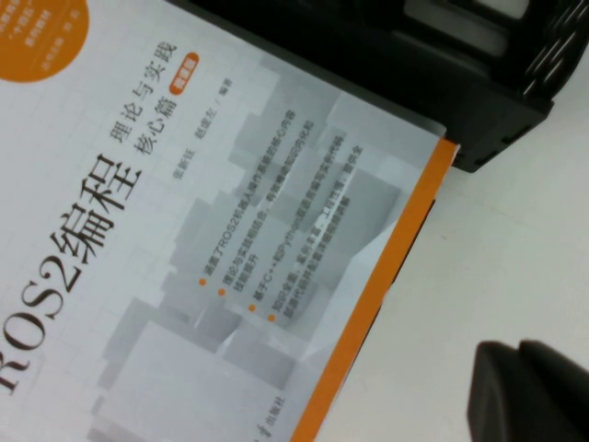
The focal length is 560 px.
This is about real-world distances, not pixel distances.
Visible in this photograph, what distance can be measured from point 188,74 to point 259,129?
38 mm

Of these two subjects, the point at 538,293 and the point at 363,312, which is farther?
the point at 538,293

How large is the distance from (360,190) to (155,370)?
107mm

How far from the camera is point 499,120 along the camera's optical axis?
0.227 m

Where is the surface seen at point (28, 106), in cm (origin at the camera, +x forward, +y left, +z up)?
(23.2, 10.9, 5.3)

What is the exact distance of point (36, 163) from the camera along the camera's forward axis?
0.229 metres

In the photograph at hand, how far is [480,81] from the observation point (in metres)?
0.211

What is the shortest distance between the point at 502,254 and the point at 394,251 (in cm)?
10.3

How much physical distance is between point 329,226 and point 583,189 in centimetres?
16.2

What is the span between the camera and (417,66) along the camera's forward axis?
217 millimetres

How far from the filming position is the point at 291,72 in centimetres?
23.1

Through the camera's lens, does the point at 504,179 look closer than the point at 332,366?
No

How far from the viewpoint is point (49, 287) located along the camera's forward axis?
221 mm

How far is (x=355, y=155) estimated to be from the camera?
0.742 feet

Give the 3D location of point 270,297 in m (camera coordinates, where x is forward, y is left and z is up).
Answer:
(0.220, 0.009, -0.025)

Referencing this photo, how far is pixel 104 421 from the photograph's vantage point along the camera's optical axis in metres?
0.214

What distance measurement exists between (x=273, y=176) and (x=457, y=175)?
12.4 cm

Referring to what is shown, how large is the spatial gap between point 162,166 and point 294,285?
0.072 metres

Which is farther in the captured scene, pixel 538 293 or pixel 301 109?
pixel 538 293

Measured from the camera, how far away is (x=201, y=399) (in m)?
0.215

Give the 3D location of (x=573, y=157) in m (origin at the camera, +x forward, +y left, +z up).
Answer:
(0.303, -0.151, 0.042)
